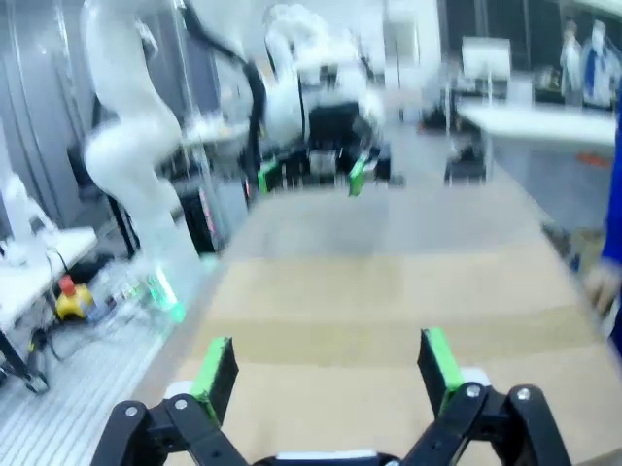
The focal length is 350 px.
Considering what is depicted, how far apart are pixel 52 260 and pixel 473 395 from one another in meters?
0.958

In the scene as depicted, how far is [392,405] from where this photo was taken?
304 mm

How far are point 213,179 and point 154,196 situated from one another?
1.601m

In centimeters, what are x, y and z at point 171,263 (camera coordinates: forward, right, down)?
(67.9, -28.5, 4.2)

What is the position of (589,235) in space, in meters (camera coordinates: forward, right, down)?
(1.532, 1.551, -0.044)

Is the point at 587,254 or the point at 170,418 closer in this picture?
the point at 170,418

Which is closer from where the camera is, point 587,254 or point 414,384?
point 414,384

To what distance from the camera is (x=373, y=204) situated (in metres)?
0.721

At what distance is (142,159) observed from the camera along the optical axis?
530mm

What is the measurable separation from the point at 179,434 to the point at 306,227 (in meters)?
0.583

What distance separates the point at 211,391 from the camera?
0.108 m

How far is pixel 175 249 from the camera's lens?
0.677 metres

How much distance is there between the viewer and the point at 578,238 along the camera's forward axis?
1.562 meters

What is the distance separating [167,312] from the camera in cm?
68.3

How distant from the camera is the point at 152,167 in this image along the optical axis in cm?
56.1

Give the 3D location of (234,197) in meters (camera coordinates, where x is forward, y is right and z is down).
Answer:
(2.247, -0.501, -0.298)

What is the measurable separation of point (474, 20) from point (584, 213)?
3.594 meters

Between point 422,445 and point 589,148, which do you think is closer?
point 422,445

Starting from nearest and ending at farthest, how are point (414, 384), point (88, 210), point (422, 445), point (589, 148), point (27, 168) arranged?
point (422, 445) → point (414, 384) → point (589, 148) → point (27, 168) → point (88, 210)

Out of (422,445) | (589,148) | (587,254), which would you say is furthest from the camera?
(587,254)

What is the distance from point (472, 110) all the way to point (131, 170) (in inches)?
61.77

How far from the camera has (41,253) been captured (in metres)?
0.764

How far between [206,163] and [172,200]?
1.471m
